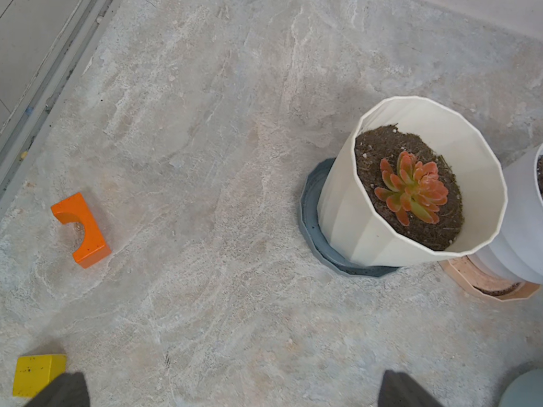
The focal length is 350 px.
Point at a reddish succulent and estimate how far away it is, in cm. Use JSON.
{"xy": [418, 192], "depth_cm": 30.7}
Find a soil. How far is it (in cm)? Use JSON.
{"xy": [380, 144], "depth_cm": 33.9}
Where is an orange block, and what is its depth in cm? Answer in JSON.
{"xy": [69, 210], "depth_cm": 33.2}
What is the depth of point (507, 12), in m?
0.570
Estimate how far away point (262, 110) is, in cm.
43.6
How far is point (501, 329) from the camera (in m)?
0.380
